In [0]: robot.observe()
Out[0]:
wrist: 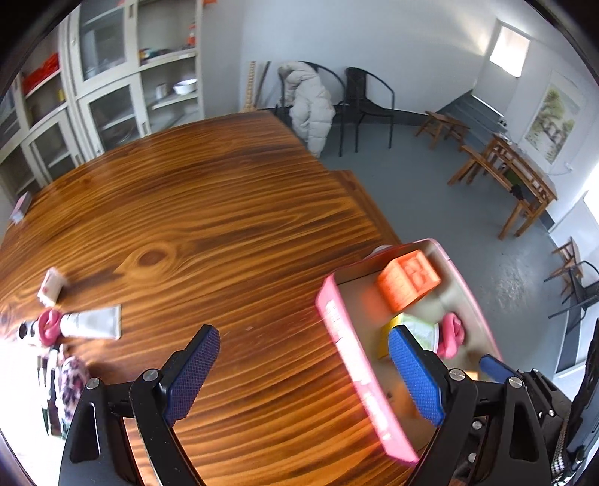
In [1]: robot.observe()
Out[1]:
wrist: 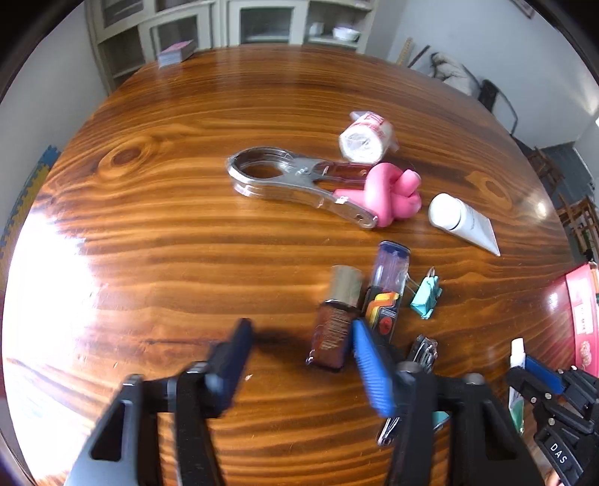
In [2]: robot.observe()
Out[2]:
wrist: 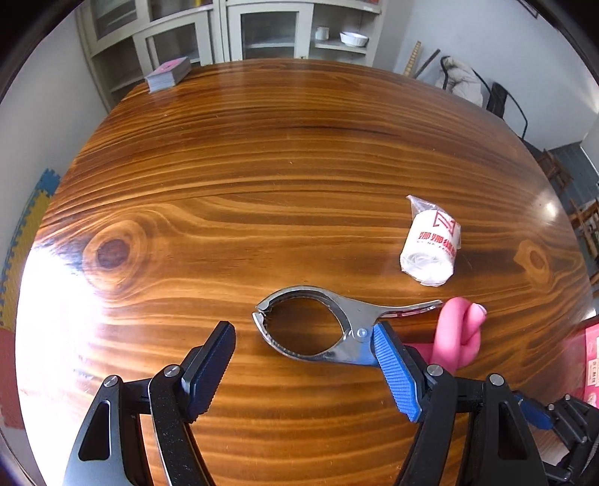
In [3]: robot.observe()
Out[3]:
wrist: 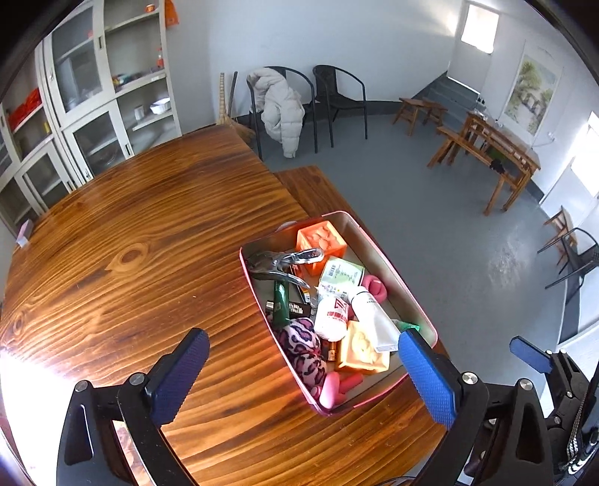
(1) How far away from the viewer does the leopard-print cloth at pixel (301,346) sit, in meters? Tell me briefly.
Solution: 0.25 metres, roughly.
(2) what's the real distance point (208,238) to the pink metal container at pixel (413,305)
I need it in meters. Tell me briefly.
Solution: Around 0.34 metres.
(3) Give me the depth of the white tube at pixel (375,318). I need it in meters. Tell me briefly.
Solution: I'd estimate 0.24 metres.
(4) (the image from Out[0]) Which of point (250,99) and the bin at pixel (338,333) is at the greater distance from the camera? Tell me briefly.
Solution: Point (250,99).
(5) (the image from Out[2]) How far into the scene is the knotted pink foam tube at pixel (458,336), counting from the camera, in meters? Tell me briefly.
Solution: 0.11 metres from the camera.
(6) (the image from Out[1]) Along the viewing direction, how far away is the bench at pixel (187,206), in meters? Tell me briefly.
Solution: 0.16 metres or so.
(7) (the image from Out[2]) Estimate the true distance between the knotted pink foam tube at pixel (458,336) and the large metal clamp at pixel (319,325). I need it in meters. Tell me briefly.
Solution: 0.09 metres or so.
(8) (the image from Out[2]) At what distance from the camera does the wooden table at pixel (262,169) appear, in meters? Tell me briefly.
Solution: 0.18 metres, roughly.
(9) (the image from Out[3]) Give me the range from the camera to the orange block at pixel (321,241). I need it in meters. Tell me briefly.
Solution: 0.32 metres from the camera.
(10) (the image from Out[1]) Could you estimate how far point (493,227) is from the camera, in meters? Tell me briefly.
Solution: Estimated at 0.19 metres.
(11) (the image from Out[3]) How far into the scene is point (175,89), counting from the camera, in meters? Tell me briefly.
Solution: I'd say 1.23 metres.
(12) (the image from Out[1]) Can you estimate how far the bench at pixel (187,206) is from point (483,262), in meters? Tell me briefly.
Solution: Around 0.26 metres, point to point.
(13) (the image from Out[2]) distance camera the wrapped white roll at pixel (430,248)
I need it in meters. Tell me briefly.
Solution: That's 0.12 metres.
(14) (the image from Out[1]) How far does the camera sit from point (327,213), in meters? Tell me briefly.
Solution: 0.17 metres from the camera.
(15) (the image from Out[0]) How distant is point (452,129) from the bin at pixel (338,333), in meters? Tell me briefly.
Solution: 3.74 metres or so.
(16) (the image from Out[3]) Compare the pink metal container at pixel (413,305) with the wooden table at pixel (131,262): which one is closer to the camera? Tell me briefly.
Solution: The pink metal container sits closer.
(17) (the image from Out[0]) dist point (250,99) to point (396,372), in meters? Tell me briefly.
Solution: 1.94 metres or so.
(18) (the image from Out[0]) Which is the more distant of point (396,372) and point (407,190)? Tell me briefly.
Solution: Point (407,190) is the farther one.
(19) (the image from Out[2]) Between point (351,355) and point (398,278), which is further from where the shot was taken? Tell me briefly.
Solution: Farther: point (398,278)
